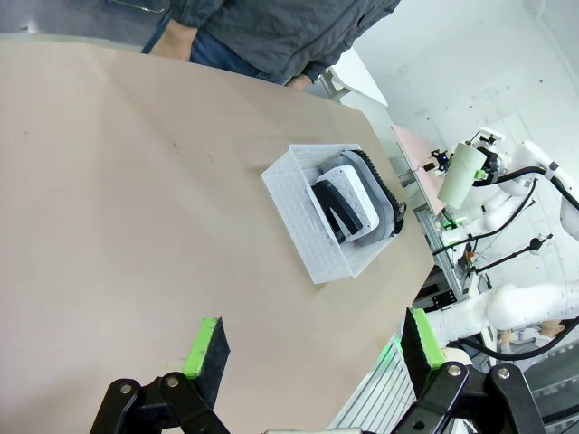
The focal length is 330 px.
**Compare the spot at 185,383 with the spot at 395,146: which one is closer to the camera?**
the spot at 185,383

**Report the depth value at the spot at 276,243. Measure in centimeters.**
approx. 47.3 cm

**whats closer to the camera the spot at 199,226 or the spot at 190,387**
the spot at 190,387

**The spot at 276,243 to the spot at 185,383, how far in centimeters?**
approx. 38.3 cm

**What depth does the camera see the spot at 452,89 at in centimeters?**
approx. 242.6 cm

